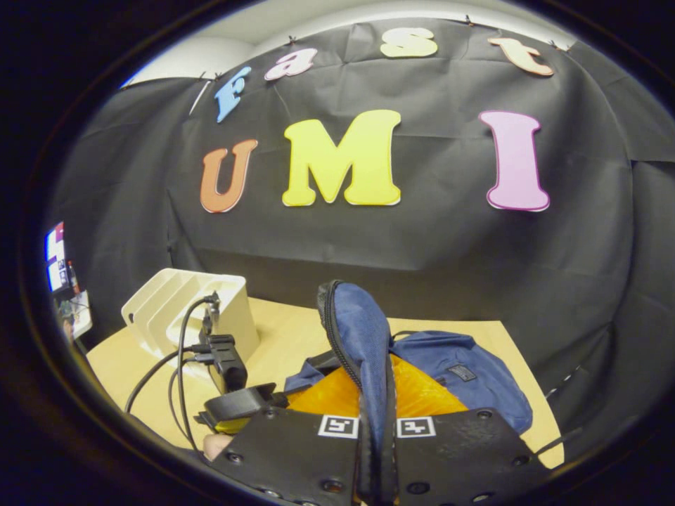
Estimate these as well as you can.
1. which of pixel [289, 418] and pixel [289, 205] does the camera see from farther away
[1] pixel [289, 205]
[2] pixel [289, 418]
[1]
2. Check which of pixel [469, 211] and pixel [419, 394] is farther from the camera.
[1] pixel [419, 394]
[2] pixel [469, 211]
[2]
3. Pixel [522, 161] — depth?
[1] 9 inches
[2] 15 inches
[2]
